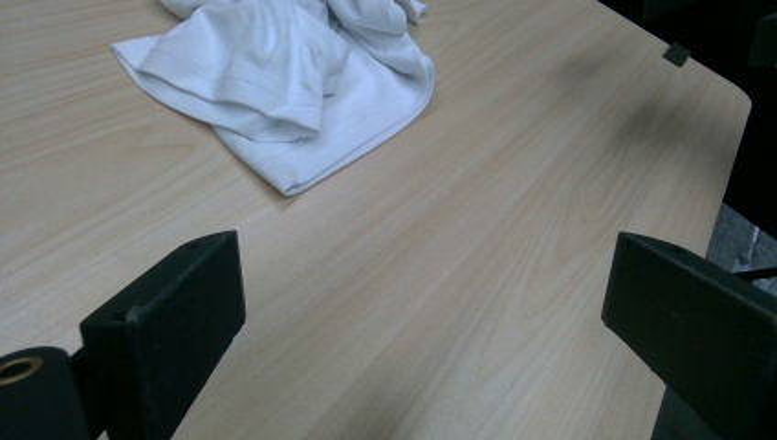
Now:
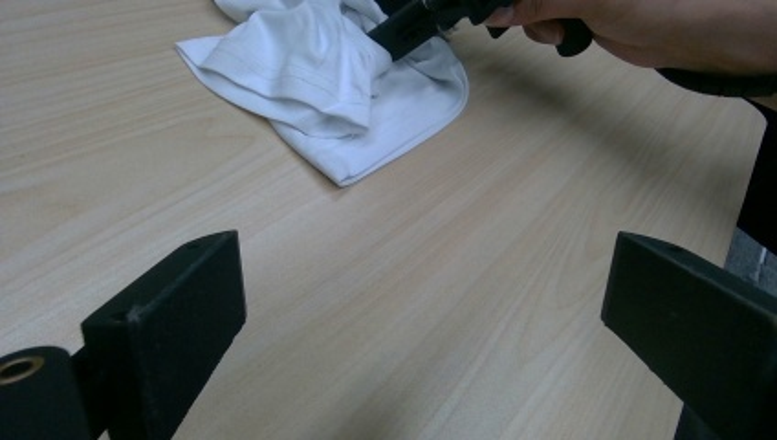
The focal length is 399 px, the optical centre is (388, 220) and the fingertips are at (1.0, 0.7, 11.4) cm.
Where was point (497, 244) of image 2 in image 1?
[460, 250]
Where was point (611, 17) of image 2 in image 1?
out of view
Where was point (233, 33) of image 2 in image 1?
[173, 32]
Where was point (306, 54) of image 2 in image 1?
[251, 53]
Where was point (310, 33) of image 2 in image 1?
[256, 30]
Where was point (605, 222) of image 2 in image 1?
[579, 219]
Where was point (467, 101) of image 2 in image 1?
[432, 96]
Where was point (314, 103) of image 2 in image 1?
[259, 107]
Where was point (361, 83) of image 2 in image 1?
[312, 82]
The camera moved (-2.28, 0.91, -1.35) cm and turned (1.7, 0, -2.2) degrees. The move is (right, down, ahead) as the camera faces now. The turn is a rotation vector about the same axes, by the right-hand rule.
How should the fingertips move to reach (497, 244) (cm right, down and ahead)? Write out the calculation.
Same point in image 1: (460, 250)
Lens distortion: small
Without the rotation = (460, 250) rotated by (-1.7, 0, 2.2) degrees = (459, 265)
Disparity in x = 459 - 497 = -38 px
Pixels from centre = 459 - 388 = 71 px
Depth = (focal length * move right - pixels from centre * move ahead) / disparity = (399 * (-2.28) - 71 * (-1.35)) / (-38) = (-909.72 - (-95.85)) / (-38) = -813.87 / (-38) = 21.4 cm
Right of the camera = (x - centre x) * depth / focal length = (497 - 388) * 21.4 / 399 = 5.8 cm
Down from the camera = (y - centre y) * depth / focal length = (244 - 220) * 21.4 / 399 = 1.3 cm
From the fingertips = (right, down, depth) - fingertips = (5.8, 1.3, 21.4) - (1.0, 0.7, 11.4) = (4.8, 0.6, 10.0) cm
Is that point where the fingertips would close? no
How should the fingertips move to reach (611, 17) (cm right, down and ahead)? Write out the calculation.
Same point in image 1: out of view, so can't triangulate
Estimated depth ≈ 23.2 cm
Right of the camera ≈ 13.1 cm
Down from the camera ≈ -11.9 cm
From the fingertips = (right, down, depth) - fingertips = (13.1, -11.9, 23.2) - (1.0, 0.7, 11.4) = (12.1, -12.6, 11.8) cm
Is that point where the fingertips would close? no
